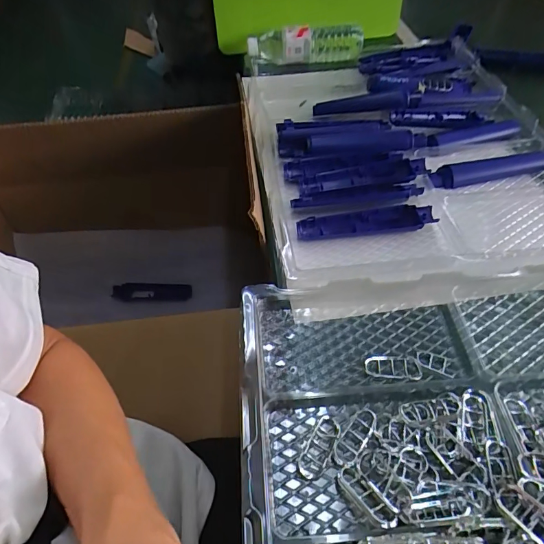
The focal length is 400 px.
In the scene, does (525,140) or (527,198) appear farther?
(525,140)

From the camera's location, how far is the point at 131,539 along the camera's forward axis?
0.222 m

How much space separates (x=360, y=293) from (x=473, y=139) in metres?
0.373

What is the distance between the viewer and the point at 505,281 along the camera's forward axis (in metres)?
0.423

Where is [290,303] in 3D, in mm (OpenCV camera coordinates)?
(20, 33, 419)

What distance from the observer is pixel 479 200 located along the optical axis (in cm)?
52.2

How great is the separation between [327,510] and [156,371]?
33.0 centimetres

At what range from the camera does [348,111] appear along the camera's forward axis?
64.8 centimetres

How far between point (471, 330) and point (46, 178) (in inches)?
33.08

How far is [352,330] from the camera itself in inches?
15.72

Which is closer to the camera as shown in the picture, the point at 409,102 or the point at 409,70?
the point at 409,102

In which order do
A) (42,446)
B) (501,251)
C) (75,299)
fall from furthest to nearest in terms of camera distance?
(75,299)
(501,251)
(42,446)

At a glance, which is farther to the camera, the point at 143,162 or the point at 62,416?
the point at 143,162

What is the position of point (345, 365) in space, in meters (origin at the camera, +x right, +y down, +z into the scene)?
(0.070, 0.089, 0.377)

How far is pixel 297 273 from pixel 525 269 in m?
0.241

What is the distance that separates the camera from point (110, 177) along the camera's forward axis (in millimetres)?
829

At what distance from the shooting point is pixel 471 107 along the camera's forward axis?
64.2 cm

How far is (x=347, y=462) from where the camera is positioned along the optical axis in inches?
12.72

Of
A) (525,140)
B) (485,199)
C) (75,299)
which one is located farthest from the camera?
(75,299)

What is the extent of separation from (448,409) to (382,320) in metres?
0.104

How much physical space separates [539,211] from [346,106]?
0.326m

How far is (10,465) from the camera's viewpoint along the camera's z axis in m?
0.264

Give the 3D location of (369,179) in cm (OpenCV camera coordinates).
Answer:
(13.1, -12.4, 52.9)
